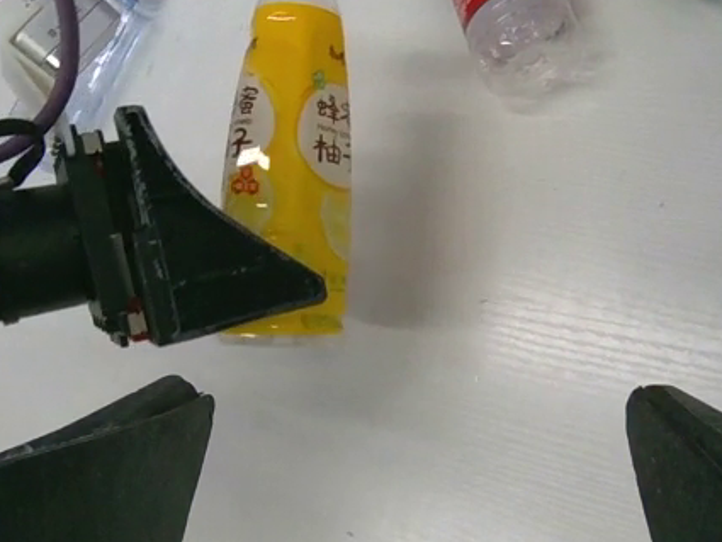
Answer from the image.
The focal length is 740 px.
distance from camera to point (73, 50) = 33.7 cm
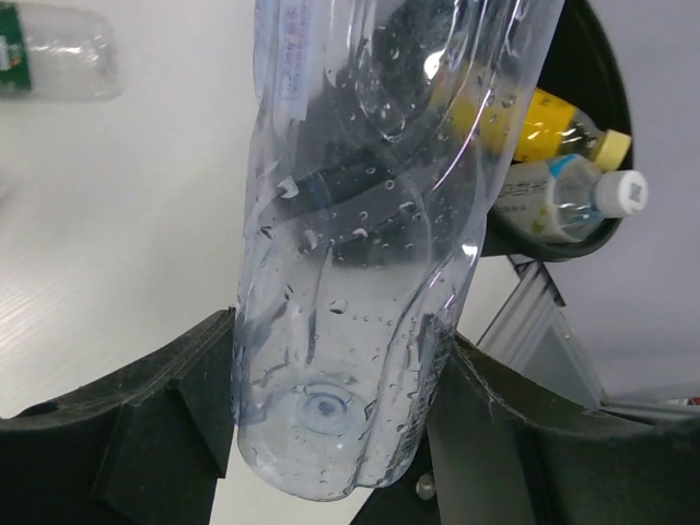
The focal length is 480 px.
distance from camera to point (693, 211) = 58.5 cm
